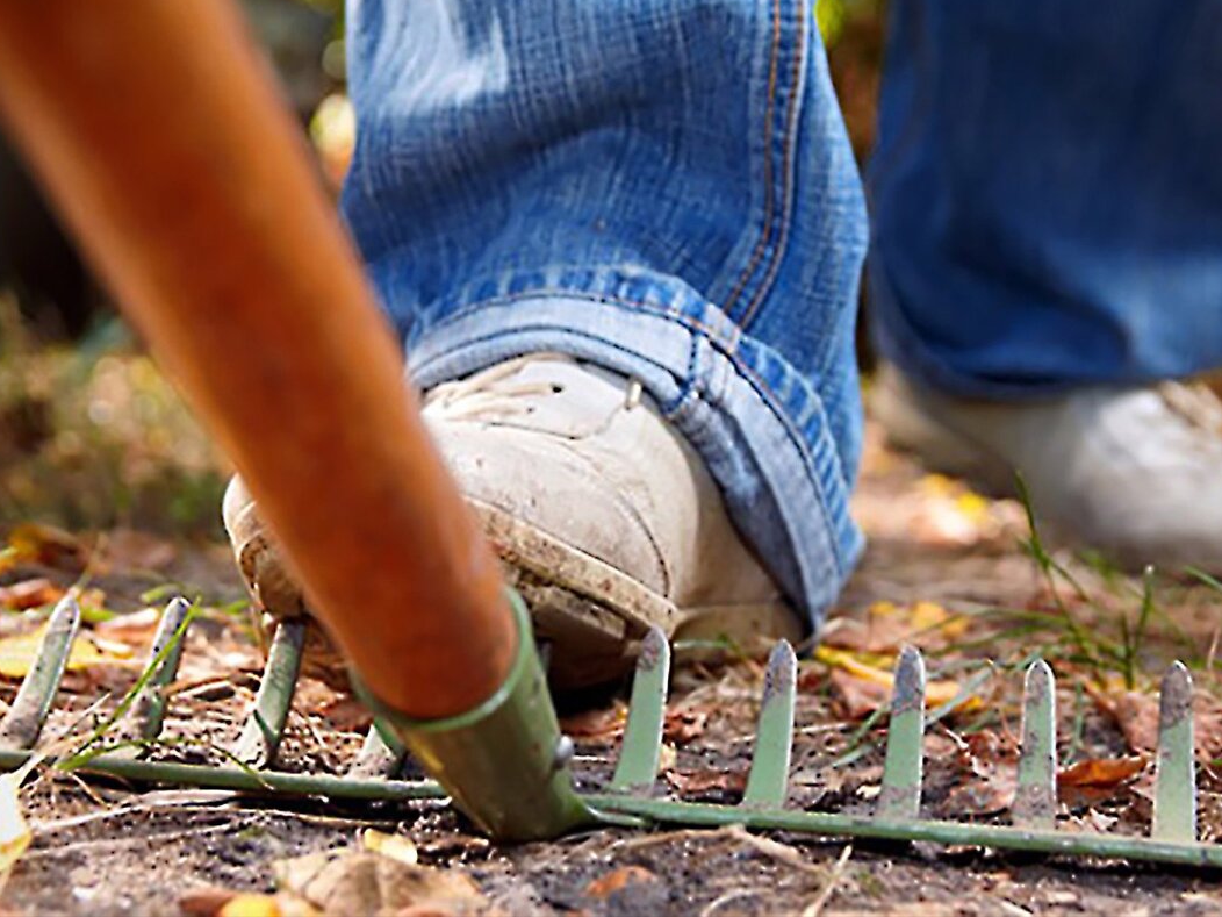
Prompt: Next: the metal ferrule or the denim cuff at (687, 389), which is closer to the camera?
Response: The metal ferrule

Prompt: Hey, how wide's the white sneaker at (579, 517)?
Response: Roughly 95mm

Prompt: Any idea how far the white sneaker at (579, 517) is from the denim cuff at (687, 389)?
Response: Roughly 80mm

Prompt: How far into the scene is the white sneaker at (579, 517), counting from the camera?
Response: Roughly 783mm

